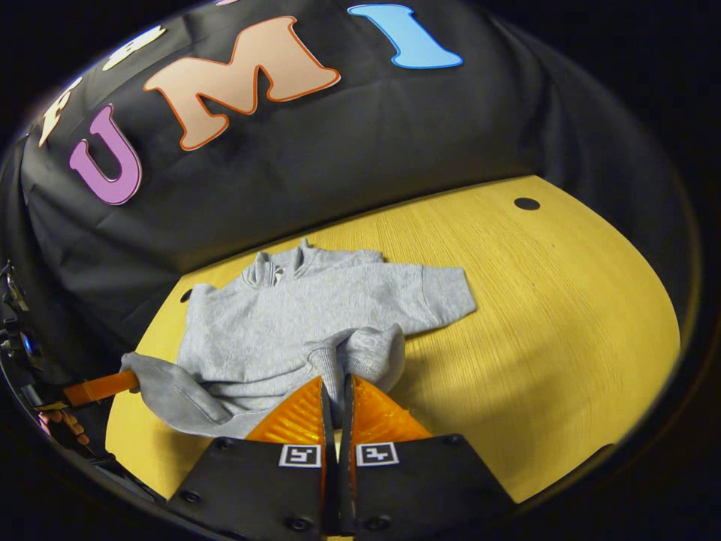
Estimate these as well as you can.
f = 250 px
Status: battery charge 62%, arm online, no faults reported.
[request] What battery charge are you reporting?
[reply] My battery charge is at 62%.
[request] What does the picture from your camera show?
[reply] It shows a grey sweatshirt being handled by grippers on a yellow table, in front of a black cloth with colourful letters.
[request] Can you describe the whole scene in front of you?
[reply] A grey sweatshirt lies partly folded on a yellow wood-grain table, with my orange-fingered gripper closed on part of it. Another orange finger holds the fabric at the left. Behind the table hangs a black cloth decorated with large colourful letters.
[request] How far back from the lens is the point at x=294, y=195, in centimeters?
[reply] 49.4
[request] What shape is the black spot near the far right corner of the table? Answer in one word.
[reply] Round
